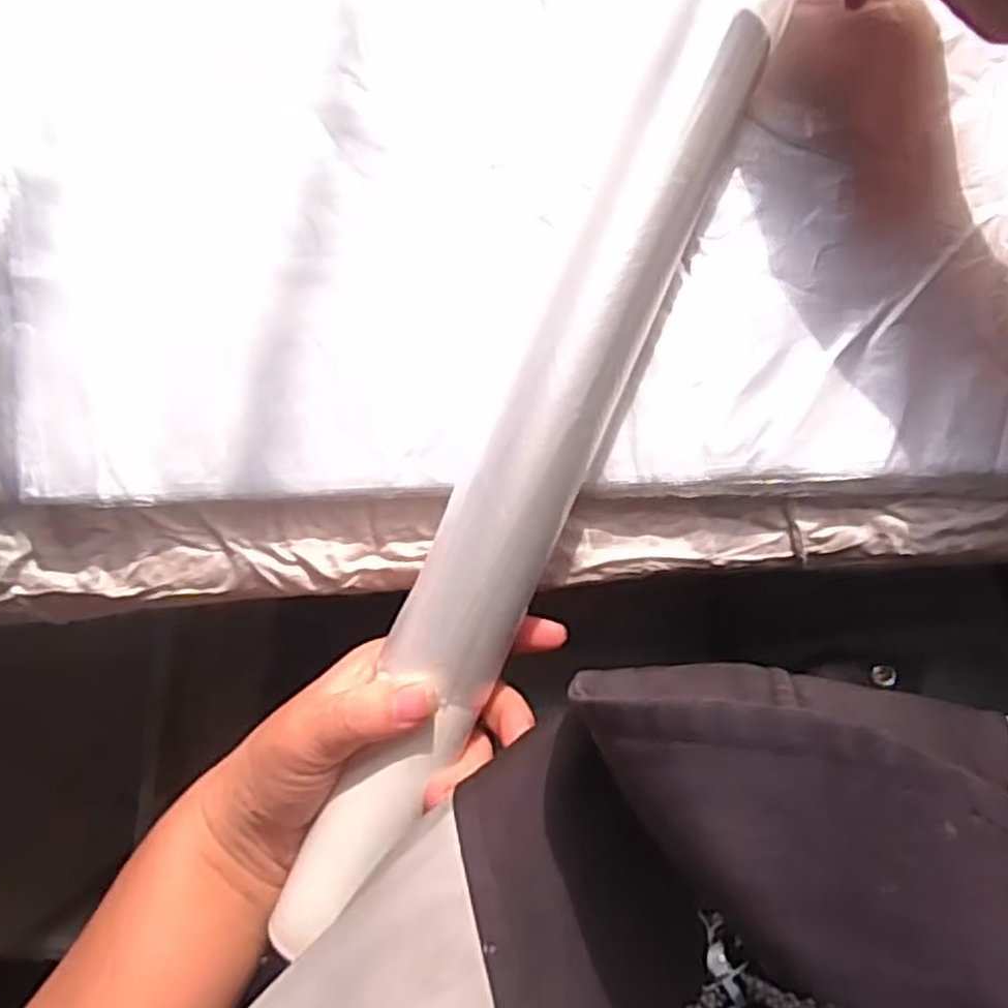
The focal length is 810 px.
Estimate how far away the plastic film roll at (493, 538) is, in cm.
29.3
